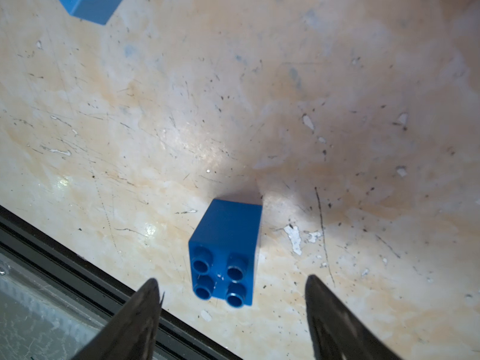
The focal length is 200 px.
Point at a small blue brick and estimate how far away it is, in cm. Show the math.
Pixel: (223, 244)
Edge pixels: (189, 248), (256, 257)
Span in pixels = √((256 - 189)² + (257 - 248)²) = 68 px
Actual span ≈ 3.2 cm
Depth = focal length · actual span / span in pixels = 200 · 3.2 / 68 = 9.4 cm
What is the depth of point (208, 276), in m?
0.10
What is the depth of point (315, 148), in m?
0.10
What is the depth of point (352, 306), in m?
0.13
